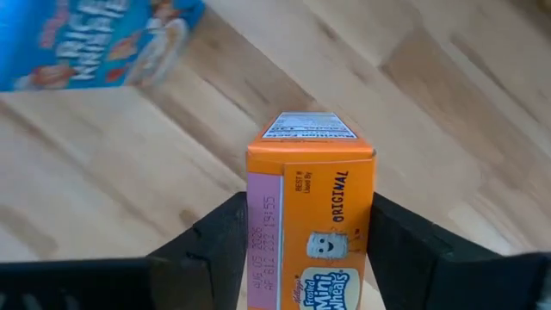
The z-distance from the camera to point (314, 65) is 20.3cm.
Point (110, 201) appears at a camera distance of 25.6cm.
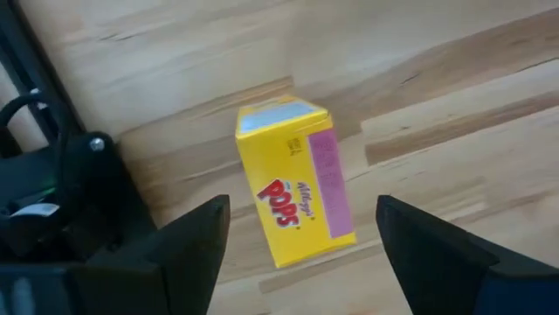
The z-distance from the camera to point (54, 100) is 20.4cm.
Point (448, 13) appears at a camera distance of 23.5cm.
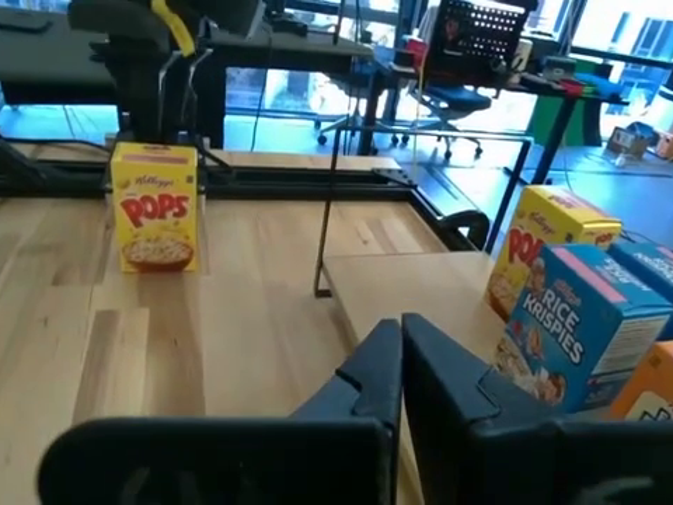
The z-distance from the camera to point (191, 282) is 47.2cm.
Point (661, 428) appears at a camera distance of 3.5cm.
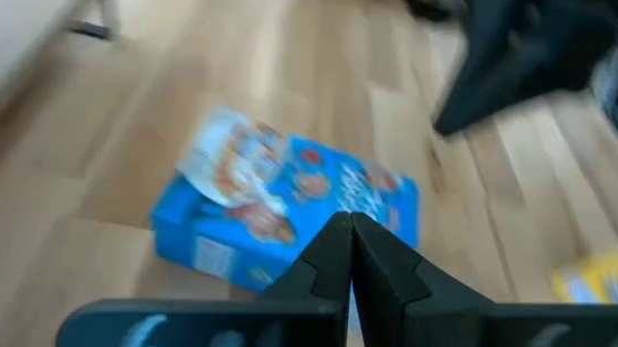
The z-distance from the camera to point (531, 168) is 32.4cm.
Point (371, 319) appears at a camera distance of 7.9cm.
